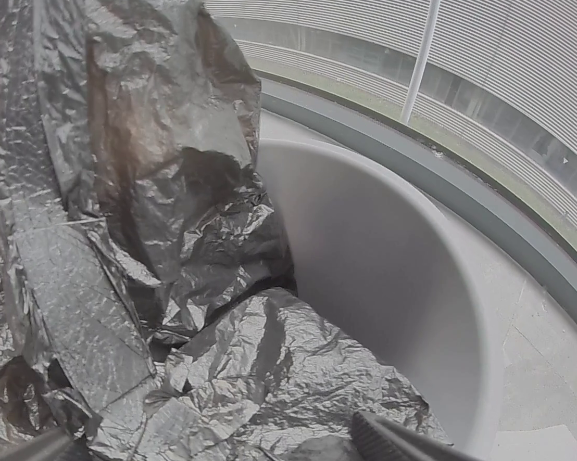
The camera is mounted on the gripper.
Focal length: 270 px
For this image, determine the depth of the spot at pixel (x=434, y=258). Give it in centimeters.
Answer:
14.7
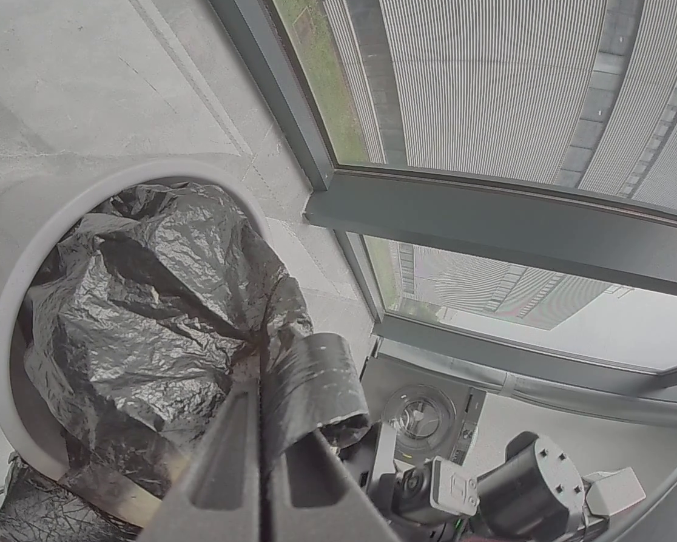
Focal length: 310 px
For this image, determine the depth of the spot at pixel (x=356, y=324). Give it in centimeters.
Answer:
161.7
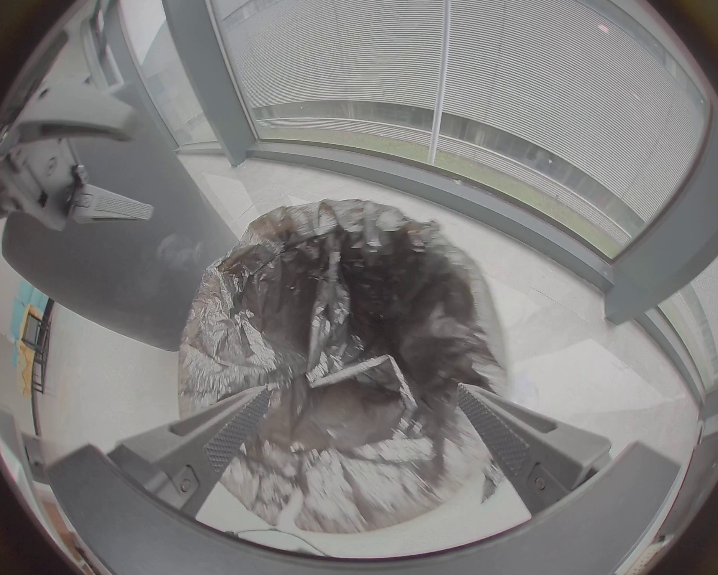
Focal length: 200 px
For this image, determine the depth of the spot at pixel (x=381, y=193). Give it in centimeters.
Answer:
49.4
